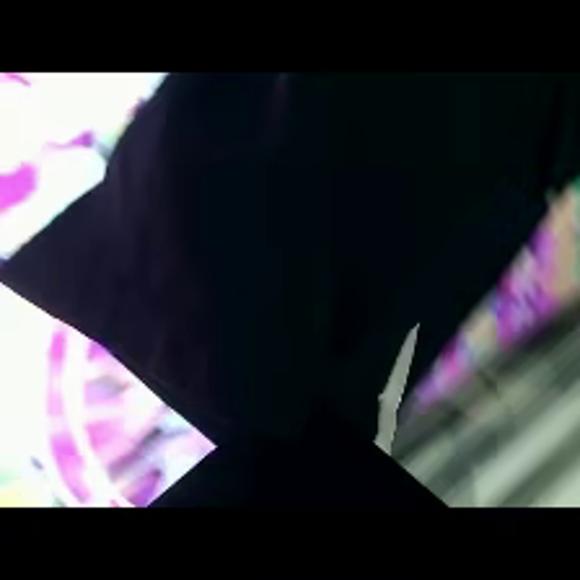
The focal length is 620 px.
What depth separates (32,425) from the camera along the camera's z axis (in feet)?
0.965

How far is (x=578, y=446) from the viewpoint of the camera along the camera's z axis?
0.522m

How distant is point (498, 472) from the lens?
480mm

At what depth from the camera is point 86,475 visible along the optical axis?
1.021 ft

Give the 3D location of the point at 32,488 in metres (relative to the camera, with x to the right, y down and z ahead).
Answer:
(-0.114, 0.090, 0.299)

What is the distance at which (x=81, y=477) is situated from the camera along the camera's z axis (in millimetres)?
310

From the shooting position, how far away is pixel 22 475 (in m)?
0.295

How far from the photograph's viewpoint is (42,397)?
294 millimetres

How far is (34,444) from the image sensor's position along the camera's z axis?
296 mm

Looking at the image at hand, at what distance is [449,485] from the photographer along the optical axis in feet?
1.489
